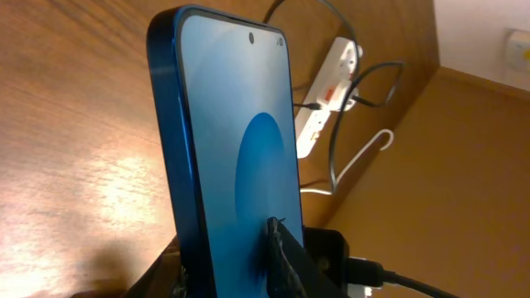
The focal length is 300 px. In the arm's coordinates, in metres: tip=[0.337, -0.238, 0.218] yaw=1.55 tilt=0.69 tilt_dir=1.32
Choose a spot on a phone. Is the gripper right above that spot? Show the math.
Phone: at (219, 60)
Where the gripper would land: (234, 238)
Gap right in the picture ≈ 0.010 m (measured in the arm's xy plane; from this camera angle, the point appears left of the landing spot)
Gap up in the picture ≈ 0.050 m
Picture right, in the arm's axes = (cos(yaw), sin(yaw)) = (cos(1.55), sin(1.55)) = (0.021, 1.000)
Picture up, in the arm's axes = (-sin(yaw), cos(yaw)) = (-1.000, 0.021)
Move = gap right * picture right + gap up * picture up = 0.010 * (0.021, 1.000) + 0.050 * (-1.000, 0.021) = (-0.050, 0.011) m
Goal = tip + move = (0.337, -0.238) + (-0.050, 0.011) = (0.287, -0.227) m
Length of the move = sqrt((-0.050)^2 + 0.011^2) = 0.051 m
Lined up (within 0.02 m)? 0.051 >= 0.02, so no
